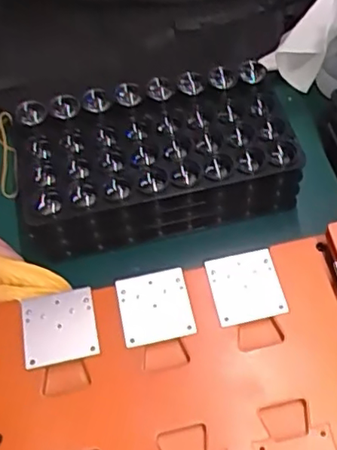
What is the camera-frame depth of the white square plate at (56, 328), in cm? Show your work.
Edge pixels: (22, 336), (95, 320)
Physical span across the view ≈ 4.6 cm
Span in pixels = √((95 - 22)² + (336 - 320)²) = 75 px
Focal length ≈ 590 px
Distance = focal length × physical span / span in pixels = 590 × 4.6 / 75 = 36.2 cm
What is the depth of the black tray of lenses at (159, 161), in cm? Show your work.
Edge pixels: (17, 201), (299, 142)
Physical span across the view ≈ 21.6 cm
Span in pixels = √((299 - 17)² + (201 - 142)²) = 288 px
Distance = focal length × physical span / span in pixels = 590 × 21.6 / 288 = 44.2 cm
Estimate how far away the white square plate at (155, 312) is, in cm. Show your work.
Edge pixels: (120, 314), (189, 300)
Physical span across the view ≈ 4.5 cm
Span in pixels = √((189 - 120)² + (314 - 300)²) = 70 px
Distance = focal length × physical span / span in pixels = 590 × 4.5 / 70 = 37.9 cm
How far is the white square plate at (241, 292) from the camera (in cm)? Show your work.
Edge pixels: (237, 254), (255, 320)
Physical span across the view ≈ 4.5 cm
Span in pixels = √((255 - 237)² + (320 - 254)²) = 68 px
Distance = focal length × physical span / span in pixels = 590 × 4.5 / 68 = 39.0 cm
